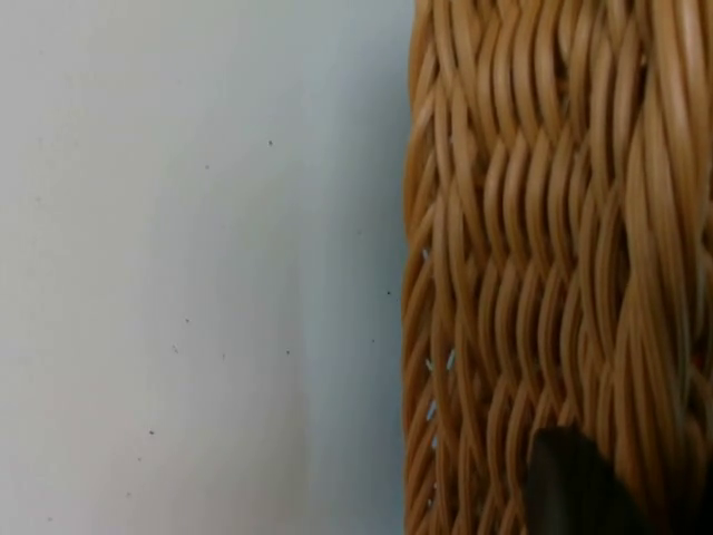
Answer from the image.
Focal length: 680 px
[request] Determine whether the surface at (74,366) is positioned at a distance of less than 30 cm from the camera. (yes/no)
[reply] Yes
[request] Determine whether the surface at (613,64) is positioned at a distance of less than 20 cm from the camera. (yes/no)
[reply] Yes
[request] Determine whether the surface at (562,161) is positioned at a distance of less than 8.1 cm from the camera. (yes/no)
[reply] No
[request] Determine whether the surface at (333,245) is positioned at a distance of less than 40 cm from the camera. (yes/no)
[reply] Yes
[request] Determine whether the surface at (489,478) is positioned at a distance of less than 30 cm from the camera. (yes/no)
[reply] Yes
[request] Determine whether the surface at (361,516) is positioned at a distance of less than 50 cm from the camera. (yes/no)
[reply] Yes
